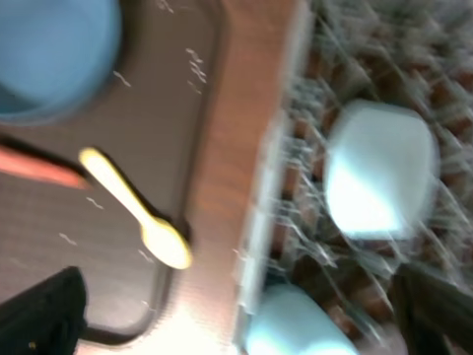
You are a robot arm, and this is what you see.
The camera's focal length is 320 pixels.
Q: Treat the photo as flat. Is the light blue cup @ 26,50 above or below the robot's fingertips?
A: The light blue cup @ 26,50 appears above the robot's fingertips in the photo.
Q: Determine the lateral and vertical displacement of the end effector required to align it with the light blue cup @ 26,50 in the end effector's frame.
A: To line the gripper up with the light blue cup @ 26,50 in its own frame, it should move 25.0 centimeters left and 5.0 centimeters up.
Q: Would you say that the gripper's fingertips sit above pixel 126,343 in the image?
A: Yes.
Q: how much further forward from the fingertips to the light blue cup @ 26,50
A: Still 33.5 centimeters.
